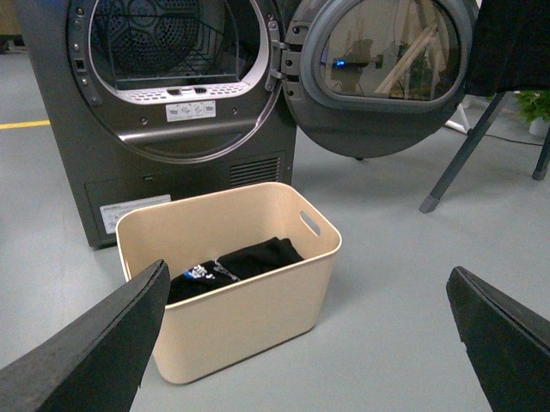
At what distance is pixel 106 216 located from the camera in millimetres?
853

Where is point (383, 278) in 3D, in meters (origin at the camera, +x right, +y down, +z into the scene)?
(0.274, 0.169, 0.859)

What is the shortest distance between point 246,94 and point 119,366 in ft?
2.847

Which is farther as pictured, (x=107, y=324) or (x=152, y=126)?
(x=152, y=126)

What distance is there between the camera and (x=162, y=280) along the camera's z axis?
96 millimetres

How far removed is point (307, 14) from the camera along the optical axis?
81.3 cm

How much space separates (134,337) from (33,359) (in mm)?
21

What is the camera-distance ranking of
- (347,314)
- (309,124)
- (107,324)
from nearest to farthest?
1. (107,324)
2. (347,314)
3. (309,124)

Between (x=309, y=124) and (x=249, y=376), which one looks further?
(x=309, y=124)

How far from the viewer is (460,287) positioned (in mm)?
94

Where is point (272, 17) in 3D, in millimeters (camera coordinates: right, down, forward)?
(-4, -462, 812)

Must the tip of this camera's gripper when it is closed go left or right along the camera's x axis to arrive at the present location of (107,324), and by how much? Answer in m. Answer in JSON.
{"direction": "left", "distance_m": 0.044}

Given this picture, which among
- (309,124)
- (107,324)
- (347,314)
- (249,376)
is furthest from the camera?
(309,124)

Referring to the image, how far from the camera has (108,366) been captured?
0.233 ft

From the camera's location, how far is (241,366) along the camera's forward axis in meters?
0.626

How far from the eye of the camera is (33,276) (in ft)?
2.621

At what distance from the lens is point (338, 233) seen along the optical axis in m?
0.627

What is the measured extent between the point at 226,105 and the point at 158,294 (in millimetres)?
832

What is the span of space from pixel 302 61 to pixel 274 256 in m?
0.480

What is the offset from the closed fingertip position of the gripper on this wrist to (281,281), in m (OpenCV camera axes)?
(0.002, 0.091, 0.450)

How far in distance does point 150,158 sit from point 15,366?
832 millimetres

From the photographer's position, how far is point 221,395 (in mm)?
579

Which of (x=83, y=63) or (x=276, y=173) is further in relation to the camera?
(x=276, y=173)

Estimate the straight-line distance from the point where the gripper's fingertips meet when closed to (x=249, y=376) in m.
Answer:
0.583

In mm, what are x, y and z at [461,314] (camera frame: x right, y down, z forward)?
(51, 28, 93)

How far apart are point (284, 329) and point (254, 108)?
1.831 feet

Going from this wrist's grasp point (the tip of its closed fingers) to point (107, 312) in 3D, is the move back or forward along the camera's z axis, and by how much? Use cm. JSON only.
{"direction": "back", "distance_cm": 2.7}
